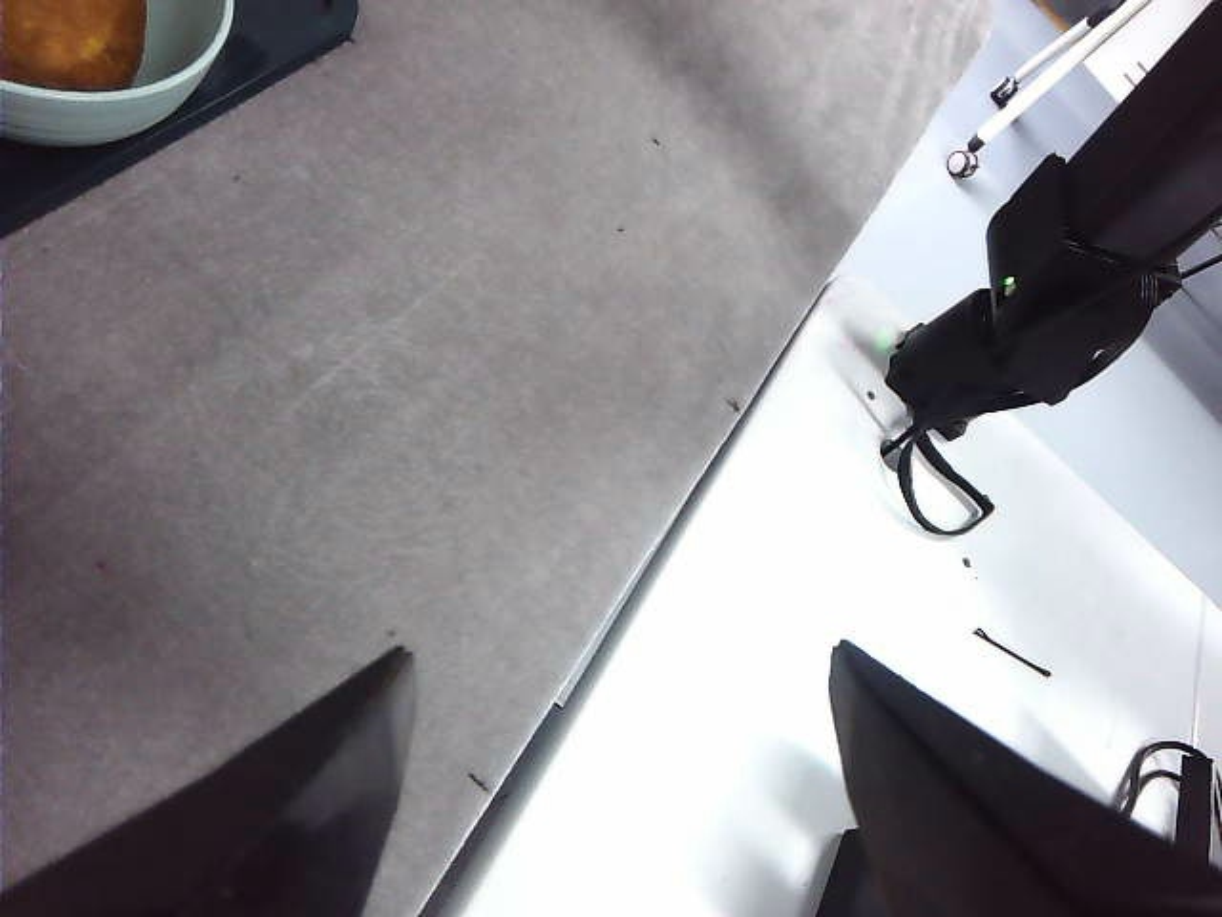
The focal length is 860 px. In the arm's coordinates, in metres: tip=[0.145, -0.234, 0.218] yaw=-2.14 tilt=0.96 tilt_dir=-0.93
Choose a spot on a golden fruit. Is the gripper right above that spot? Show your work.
Golden fruit: at (67, 39)
Going straight down, the gripper lands at: (354, 829)
Offset right in the image ≈ -0.142 m
Offset up in the image ≈ 0.238 m
Image right, in the arm's axes = (cos(yaw), sin(yaw)) = (cos(-2.14), sin(-2.14)) = (-0.539, -0.842)
Image up, in the arm's axes = (-sin(yaw), cos(yaw)) = (0.842, -0.539)
Move = offset right · image right + offset up · image up = -0.142 · (-0.539, -0.842) + 0.238 · (0.842, -0.539) = (0.277, -0.009) m
Target = tip + move = (0.145, -0.234) + (0.277, -0.009) = (0.422, -0.243) m
Distance to move = √(0.277² + (-0.009)²) = 0.277 m
Lined up (within 0.02 m)? 0.277 ≥ 0.02, so no
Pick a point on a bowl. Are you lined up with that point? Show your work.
Bowl: at (117, 96)
Going straight down, the gripper lands at: (354, 829)
Offset right in the image ≈ -0.119 m
Offset up in the image ≈ 0.214 m
Image right, in the arm's axes = (cos(yaw), sin(yaw)) = (cos(-2.14), sin(-2.14)) = (-0.539, -0.842)
Image up, in the arm's axes = (-sin(yaw), cos(yaw)) = (0.842, -0.539)
Move = offset right · image right + offset up · image up = -0.119 · (-0.539, -0.842) + 0.214 · (0.842, -0.539) = (0.244, -0.015) m
Target = tip + move = (0.145, -0.234) + (0.244, -0.015) = (0.389, -0.249) m
Distance to move = √(0.244² + (-0.015)²) = 0.244 m
Lined up (within 0.02 m)? 0.244 ≥ 0.02, so no
